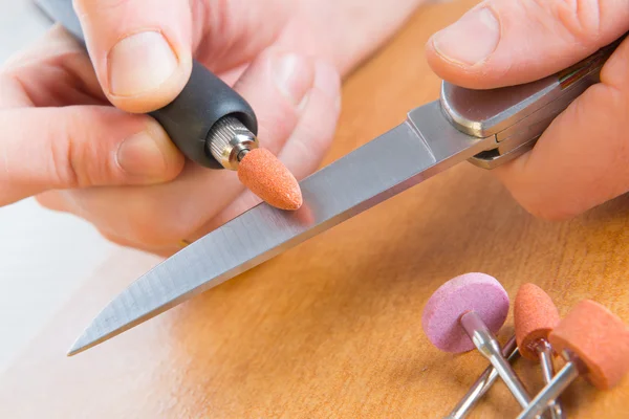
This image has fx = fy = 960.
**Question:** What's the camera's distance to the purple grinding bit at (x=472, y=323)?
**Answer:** 0.190 metres.

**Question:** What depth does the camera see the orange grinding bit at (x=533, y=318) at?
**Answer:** 0.183 metres.

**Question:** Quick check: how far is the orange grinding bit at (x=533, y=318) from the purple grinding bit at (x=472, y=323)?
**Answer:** 0.013 metres.

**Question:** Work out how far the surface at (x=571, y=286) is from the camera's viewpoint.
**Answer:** 0.203 metres.

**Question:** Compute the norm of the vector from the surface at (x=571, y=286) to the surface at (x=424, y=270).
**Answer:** 0.036 metres.

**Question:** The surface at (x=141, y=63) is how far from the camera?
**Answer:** 0.210 metres.

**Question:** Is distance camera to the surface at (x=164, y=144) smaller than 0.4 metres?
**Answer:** Yes.

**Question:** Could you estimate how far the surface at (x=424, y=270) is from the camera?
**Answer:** 0.224 metres.

